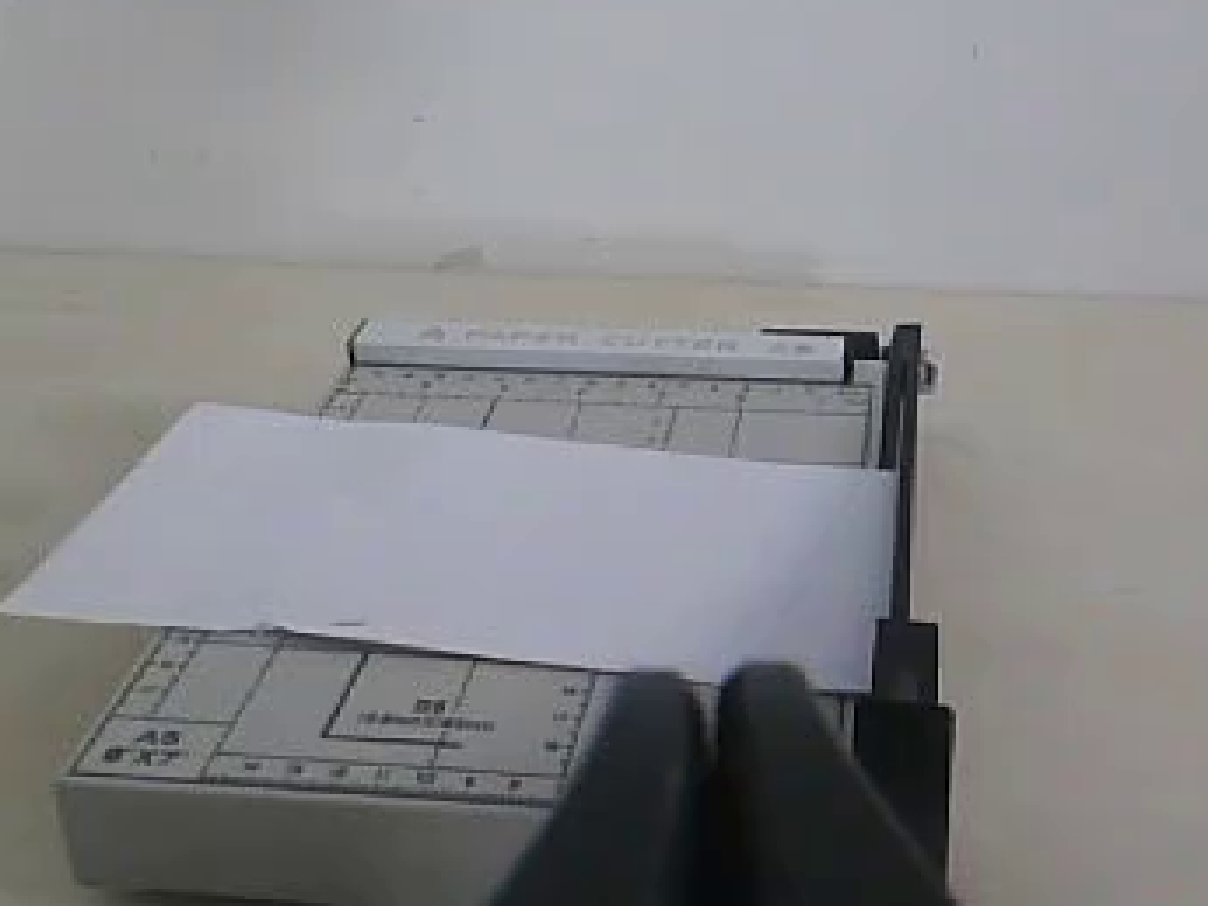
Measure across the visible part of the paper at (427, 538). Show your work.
Actual size ≈ 22.7 cm
Edge pixels: (95, 507), (886, 582)
Size in pixels = √((886 − 95)² + (582 − 507)²) = 795 px
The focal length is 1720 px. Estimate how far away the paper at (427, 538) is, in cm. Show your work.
Distance from the camera = focal length × actual size ÷ size in pixels = 1720 × 22.7 ÷ 795 = 49.1 cm
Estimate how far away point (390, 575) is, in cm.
46.1
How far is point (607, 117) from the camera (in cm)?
69.8
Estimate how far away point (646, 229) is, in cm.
71.9
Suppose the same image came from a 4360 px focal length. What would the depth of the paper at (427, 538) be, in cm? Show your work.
Distance from the camera = focal length × actual size ÷ size in pixels = 4360 × 22.7 ÷ 795 = 124.5 cm
